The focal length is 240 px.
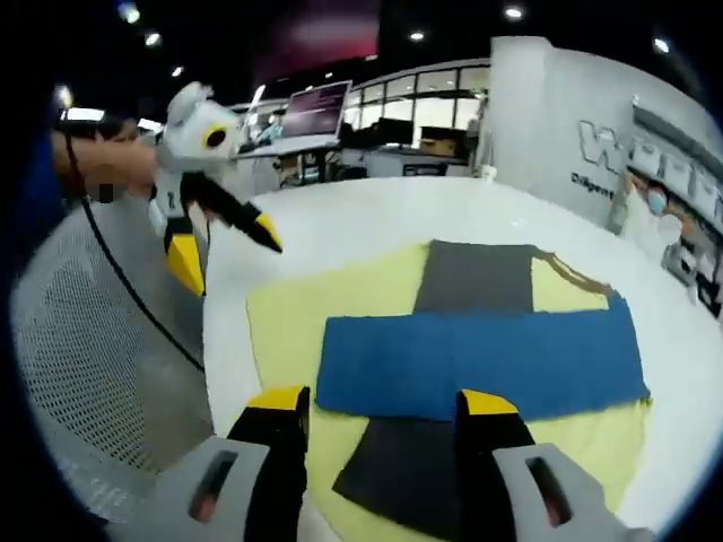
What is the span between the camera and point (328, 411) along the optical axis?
0.121 meters

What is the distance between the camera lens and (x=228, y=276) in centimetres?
19.0

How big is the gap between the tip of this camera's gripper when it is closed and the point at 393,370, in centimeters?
2.0

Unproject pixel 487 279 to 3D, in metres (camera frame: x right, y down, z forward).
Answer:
(0.129, -0.003, 0.253)

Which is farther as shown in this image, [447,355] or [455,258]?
[455,258]

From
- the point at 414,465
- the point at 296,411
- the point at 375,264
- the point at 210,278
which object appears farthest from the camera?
the point at 375,264

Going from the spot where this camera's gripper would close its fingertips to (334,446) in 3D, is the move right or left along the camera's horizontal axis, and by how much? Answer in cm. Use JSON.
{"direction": "left", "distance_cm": 3.3}

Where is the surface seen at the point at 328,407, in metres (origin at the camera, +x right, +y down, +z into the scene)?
(-0.026, 0.071, 0.120)

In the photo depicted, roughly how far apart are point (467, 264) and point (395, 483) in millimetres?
238

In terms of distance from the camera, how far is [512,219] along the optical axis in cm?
51.5

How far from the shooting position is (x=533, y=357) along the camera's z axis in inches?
6.69

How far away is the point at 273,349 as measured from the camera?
0.477 ft

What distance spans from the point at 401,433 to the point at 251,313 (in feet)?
0.440

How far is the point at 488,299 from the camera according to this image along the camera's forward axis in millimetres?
226

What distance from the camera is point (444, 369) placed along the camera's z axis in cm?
15.3

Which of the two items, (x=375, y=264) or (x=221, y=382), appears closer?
(x=221, y=382)

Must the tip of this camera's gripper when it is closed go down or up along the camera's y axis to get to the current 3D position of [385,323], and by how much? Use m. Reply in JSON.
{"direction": "up", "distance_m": 0.024}

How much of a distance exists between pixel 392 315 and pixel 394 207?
253 millimetres

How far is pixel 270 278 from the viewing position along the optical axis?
0.199m

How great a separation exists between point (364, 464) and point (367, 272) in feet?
0.547

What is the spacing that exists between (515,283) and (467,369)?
16.1cm

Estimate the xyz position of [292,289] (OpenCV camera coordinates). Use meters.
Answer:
(-0.070, 0.006, 0.192)

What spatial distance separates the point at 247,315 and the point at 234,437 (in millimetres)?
122

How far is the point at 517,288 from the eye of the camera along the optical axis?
25.3 centimetres

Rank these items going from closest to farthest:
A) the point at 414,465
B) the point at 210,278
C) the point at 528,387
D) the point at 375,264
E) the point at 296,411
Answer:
the point at 296,411 → the point at 414,465 → the point at 528,387 → the point at 210,278 → the point at 375,264

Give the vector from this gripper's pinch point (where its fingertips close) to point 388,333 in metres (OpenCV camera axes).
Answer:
(-0.002, -0.018, 0.044)
